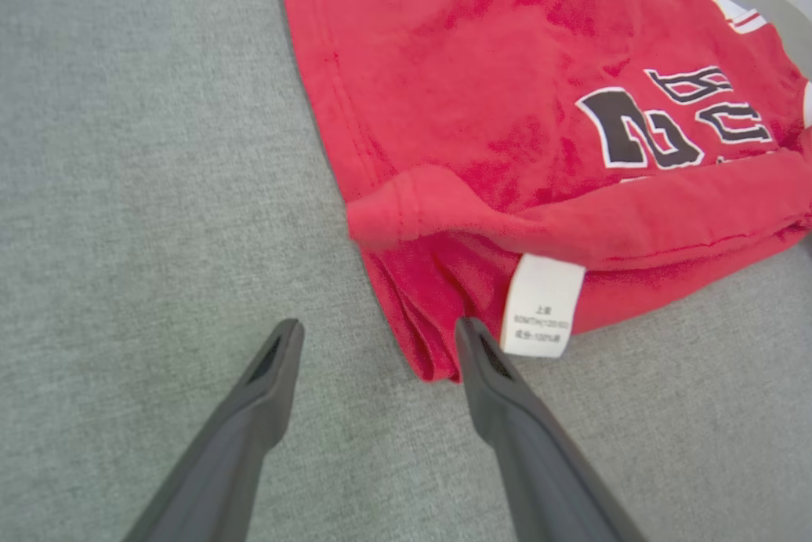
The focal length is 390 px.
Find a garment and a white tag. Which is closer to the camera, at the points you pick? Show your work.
Garment: at (567, 130), depth ≈ 17.8 cm
White tag: at (545, 283), depth ≈ 11.7 cm
Depths: 11.7 < 17.8
Answer: white tag
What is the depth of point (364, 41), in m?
0.170
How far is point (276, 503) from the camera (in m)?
0.109
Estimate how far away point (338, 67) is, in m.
0.162
